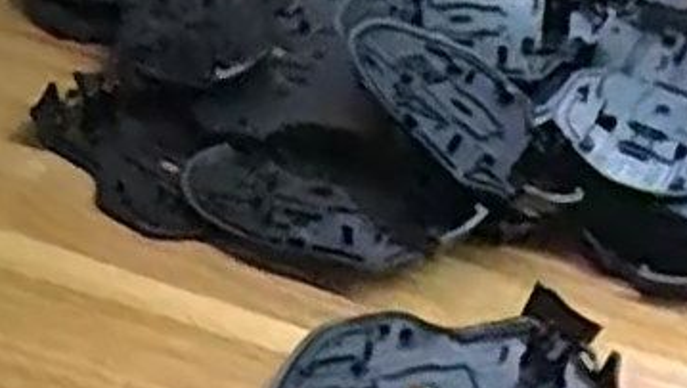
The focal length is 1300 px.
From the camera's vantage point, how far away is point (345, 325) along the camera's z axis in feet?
1.507

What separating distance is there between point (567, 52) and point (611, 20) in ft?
0.079

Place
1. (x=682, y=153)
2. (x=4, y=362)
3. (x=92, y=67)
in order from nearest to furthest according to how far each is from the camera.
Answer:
(x=4, y=362) → (x=682, y=153) → (x=92, y=67)

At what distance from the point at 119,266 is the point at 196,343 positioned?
0.046 m

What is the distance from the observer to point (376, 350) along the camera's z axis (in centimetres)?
45.3

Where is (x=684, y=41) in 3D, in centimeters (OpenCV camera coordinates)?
(14.5, -6.5, 56.0)

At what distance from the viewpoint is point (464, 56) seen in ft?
1.807

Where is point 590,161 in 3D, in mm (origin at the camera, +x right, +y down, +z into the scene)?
(93, -12, 494)

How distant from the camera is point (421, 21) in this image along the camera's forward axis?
56.5cm

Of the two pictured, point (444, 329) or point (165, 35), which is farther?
point (165, 35)

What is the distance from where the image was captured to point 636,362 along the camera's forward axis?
451 millimetres

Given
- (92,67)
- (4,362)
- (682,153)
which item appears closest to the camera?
(4,362)

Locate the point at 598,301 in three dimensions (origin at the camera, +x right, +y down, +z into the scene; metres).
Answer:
(0.093, 0.039, 0.478)

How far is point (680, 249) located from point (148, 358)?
0.197 meters

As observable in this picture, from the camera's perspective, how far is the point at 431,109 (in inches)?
20.09

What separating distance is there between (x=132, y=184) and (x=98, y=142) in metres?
0.029

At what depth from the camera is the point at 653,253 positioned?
478 millimetres

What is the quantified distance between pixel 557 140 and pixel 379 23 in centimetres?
9.7

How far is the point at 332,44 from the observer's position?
576 millimetres

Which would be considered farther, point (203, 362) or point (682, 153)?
point (682, 153)

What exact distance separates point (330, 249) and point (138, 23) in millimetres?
160

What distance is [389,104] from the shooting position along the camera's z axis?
0.504m
